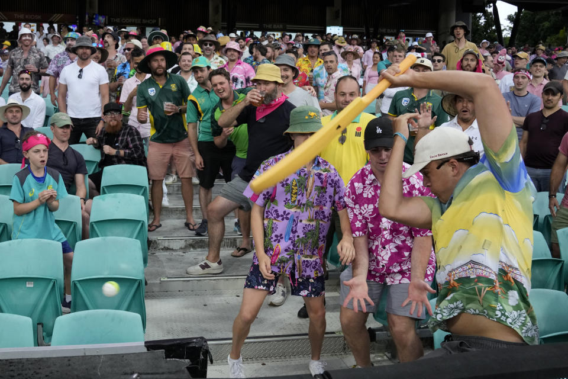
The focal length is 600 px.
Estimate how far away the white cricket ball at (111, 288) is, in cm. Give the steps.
Edges: (101, 289), (119, 289)
True size ≈ 13.7 cm
Size in pixels = 119 - 101 = 18 px
Distance = focal length * true size / size in pixels = 600 * 13.7 / 18 = 456.7 cm
